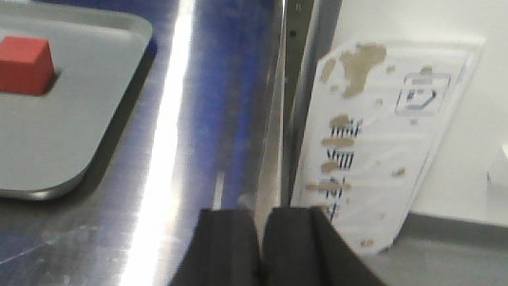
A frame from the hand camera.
Looking down the gripper's axis, how far ahead of the tips is the tray at <25, 147>?
(A) 0.10 m
(B) 0.20 m
=> (B)
Tool tip moves 0.1 m along its heading. Still short of the red block at <20, 62> afterwards?
(A) Yes
(B) No
=> (A)
Which way must you shift to be aligned with the red block at <20, 62>: left or right?
(A) right
(B) left
=> (B)
